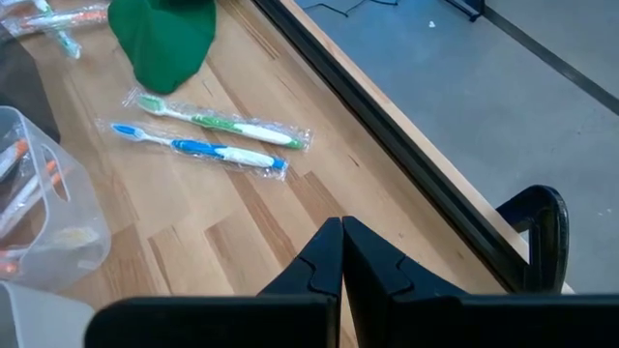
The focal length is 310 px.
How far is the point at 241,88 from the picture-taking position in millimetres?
349

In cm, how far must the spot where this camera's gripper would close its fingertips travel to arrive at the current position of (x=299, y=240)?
17.1

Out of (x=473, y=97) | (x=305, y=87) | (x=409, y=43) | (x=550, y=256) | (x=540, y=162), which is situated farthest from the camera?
(x=409, y=43)

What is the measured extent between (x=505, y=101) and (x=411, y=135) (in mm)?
1344

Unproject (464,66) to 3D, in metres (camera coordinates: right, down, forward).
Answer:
(0.707, -0.509, 1.472)

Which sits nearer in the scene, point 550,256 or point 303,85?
point 550,256

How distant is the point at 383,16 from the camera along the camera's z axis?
1634mm

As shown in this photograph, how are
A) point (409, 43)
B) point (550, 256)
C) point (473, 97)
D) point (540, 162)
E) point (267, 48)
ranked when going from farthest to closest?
1. point (409, 43)
2. point (473, 97)
3. point (540, 162)
4. point (267, 48)
5. point (550, 256)

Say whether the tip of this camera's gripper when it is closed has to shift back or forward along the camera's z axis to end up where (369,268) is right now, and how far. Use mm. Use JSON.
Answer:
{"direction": "back", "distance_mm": 41}

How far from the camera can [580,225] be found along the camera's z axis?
113.2 centimetres

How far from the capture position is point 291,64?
361mm

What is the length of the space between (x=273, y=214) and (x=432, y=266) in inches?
5.68

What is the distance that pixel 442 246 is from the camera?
265 mm

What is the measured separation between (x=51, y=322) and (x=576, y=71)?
195.2 centimetres

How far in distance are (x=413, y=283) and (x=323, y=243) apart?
27mm

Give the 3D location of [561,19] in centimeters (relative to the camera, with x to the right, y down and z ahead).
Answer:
(126.2, -78.9, 158.5)

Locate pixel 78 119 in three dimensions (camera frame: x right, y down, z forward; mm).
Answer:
(-262, -60, 341)

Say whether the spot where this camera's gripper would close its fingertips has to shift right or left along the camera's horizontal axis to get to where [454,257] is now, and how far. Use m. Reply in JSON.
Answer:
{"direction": "right", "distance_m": 0.106}

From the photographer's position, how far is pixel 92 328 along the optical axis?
0.034 m

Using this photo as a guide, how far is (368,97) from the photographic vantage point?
0.317m

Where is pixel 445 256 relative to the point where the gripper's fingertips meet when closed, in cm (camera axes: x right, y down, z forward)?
(9.9, 5.2, 15.2)

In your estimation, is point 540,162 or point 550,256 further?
point 540,162

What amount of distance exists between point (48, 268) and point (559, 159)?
5.152 ft

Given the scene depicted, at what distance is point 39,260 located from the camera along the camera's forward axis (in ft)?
0.697

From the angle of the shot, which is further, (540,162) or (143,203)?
(540,162)

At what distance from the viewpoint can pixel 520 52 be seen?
1496mm

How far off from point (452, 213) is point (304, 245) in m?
0.131
